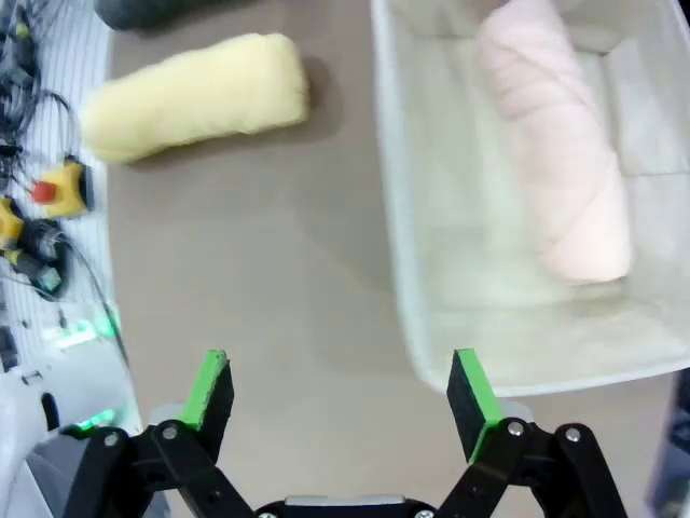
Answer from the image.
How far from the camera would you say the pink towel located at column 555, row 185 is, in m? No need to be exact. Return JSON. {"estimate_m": 0.23}
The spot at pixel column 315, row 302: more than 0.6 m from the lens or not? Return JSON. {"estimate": false}
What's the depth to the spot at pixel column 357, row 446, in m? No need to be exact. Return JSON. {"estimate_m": 0.35}
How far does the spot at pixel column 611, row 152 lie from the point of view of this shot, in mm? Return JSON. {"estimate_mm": 225}
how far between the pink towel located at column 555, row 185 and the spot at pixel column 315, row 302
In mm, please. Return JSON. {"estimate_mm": 217}
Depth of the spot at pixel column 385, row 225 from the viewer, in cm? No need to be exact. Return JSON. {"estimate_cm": 32}
